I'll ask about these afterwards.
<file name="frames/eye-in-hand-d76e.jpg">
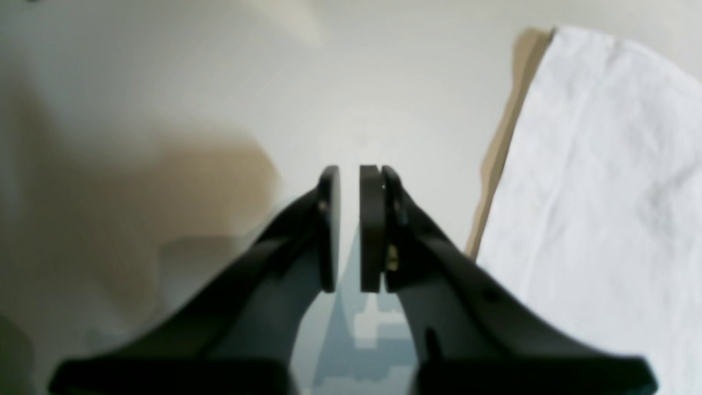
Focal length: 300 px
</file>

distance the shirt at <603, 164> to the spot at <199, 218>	233 mm
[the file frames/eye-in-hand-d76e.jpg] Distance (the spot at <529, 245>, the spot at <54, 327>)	296 mm
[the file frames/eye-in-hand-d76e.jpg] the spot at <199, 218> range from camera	185 mm
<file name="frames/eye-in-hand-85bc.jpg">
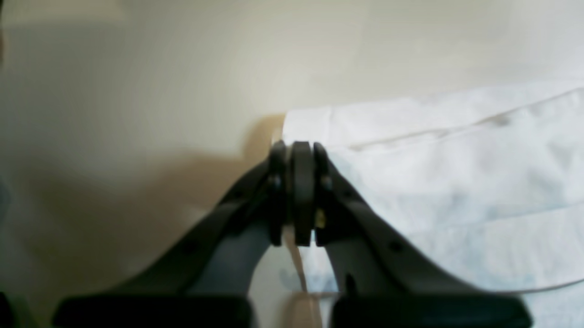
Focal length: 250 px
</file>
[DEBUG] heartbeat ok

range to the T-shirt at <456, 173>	150 mm
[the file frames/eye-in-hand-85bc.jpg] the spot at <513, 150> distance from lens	150 mm
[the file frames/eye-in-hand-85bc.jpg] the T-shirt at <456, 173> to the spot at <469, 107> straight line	45 mm
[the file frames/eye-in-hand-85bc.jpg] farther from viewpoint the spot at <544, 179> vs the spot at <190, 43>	The spot at <190, 43>
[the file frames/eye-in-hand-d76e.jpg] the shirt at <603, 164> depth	157 mm
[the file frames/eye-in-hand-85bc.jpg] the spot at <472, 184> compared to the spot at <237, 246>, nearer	The spot at <237, 246>
